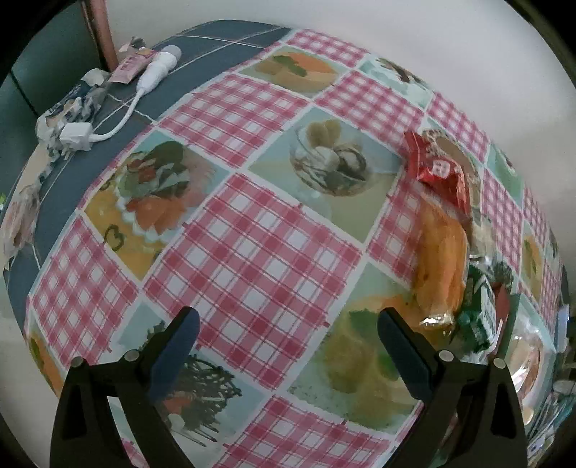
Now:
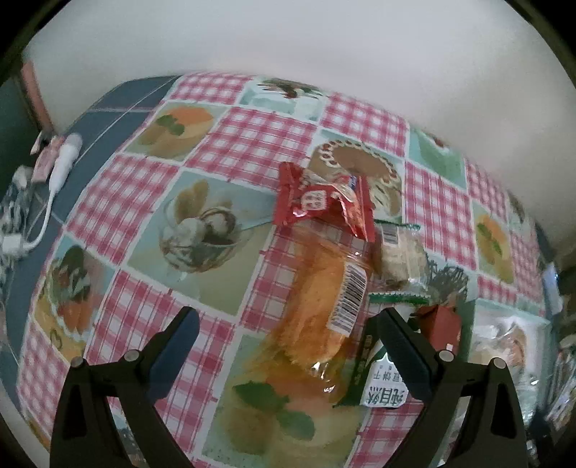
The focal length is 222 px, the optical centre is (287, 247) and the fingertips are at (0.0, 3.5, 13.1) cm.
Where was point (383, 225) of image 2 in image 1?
[472, 209]
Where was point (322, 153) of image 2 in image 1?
[429, 136]
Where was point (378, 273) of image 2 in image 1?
[470, 244]
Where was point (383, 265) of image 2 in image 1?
[472, 239]
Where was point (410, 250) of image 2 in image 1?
[488, 236]
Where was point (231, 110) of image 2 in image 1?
[352, 72]
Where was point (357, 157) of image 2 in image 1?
[453, 150]
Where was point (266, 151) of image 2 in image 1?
[386, 117]
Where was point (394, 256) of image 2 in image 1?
[479, 236]
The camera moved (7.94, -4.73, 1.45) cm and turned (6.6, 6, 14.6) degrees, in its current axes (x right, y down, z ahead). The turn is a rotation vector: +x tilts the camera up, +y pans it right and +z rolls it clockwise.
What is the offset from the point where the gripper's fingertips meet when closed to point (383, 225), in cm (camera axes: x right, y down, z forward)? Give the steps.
In image 1: (472, 209)
Lens distortion: too large to triangulate
Depth by eye ≈ 18.0 cm
Right of the camera ≈ 8.4 cm
Down from the camera ≈ -1.9 cm
Offset = (right, down, depth) - fingertips = (8.4, -1.9, 18.0) - (0.0, 3.5, 13.1) = (8.4, -5.4, 4.9) cm
Between the fingers? no
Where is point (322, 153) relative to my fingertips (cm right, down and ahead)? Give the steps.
In image 1: (429, 136)
Lens distortion: too large to triangulate
Depth by eye ≈ 23.3 cm
Right of the camera ≈ 4.0 cm
Down from the camera ≈ -10.7 cm
Offset = (right, down, depth) - fingertips = (4.0, -10.7, 23.3) - (0.0, 3.5, 13.1) = (4.0, -14.2, 10.2) cm
Between the fingers? no
